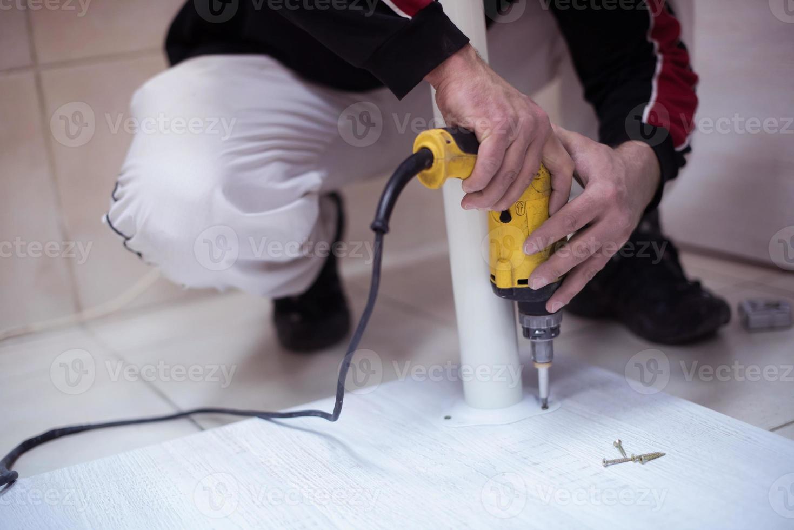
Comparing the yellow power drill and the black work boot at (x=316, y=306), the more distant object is the black work boot.
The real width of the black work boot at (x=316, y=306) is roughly 3.7 inches.
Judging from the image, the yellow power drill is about 10.4 inches long.
